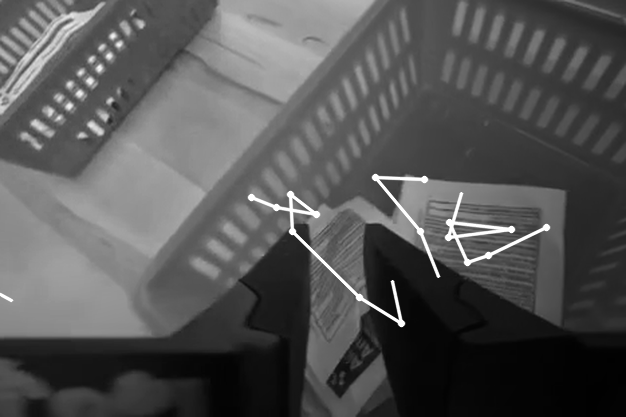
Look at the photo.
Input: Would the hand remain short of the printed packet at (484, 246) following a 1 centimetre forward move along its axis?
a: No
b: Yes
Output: b
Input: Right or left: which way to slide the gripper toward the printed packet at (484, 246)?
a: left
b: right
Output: b
